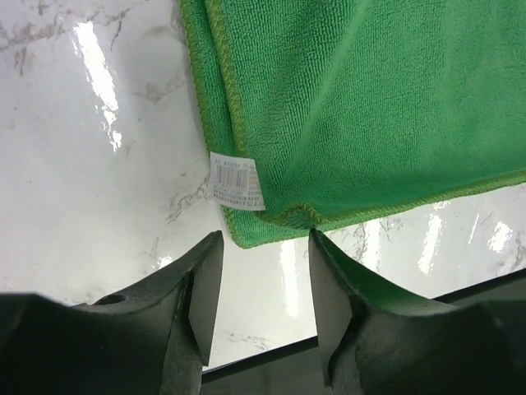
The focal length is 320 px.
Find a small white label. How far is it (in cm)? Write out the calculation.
Location: (234, 178)
Edge pixels: (237, 157), (237, 208)
Apparent size = 208 - 157 = 51 px
True size: about 2.6 cm
Depth = focal length * true size / apparent size = 320 * 2.6 / 51 = 16.3 cm
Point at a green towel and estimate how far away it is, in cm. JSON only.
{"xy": [371, 109], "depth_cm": 16.7}
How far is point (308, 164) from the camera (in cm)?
17.1
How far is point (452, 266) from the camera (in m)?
0.270
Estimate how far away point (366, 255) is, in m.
0.232
